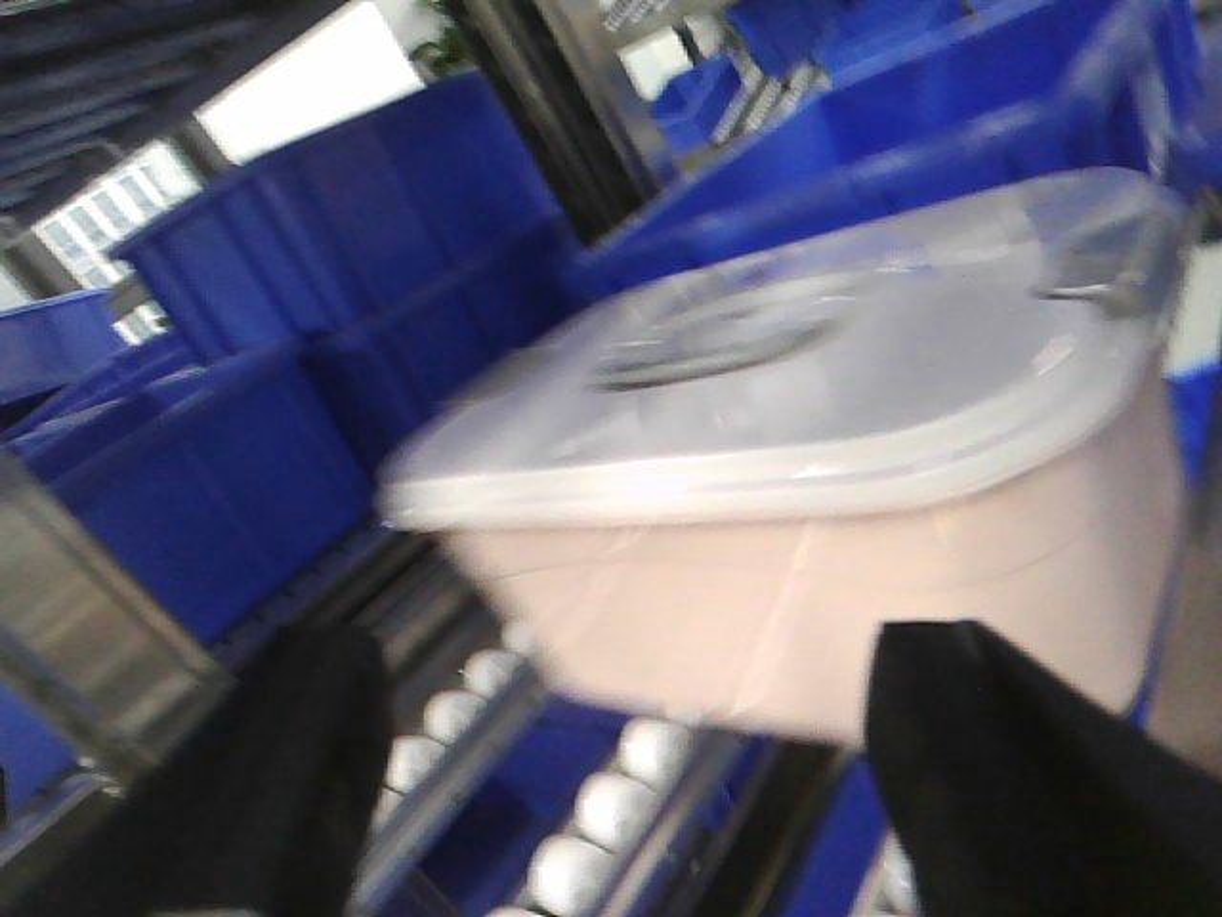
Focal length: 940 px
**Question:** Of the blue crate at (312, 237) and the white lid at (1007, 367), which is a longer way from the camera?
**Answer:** The blue crate

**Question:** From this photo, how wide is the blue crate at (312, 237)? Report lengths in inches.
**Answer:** 5.7in

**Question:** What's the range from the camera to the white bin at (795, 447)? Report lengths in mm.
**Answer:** 285mm

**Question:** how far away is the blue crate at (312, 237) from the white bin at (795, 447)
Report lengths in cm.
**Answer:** 57.6cm

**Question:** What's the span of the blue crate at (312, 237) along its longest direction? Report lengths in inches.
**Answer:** 14.2in

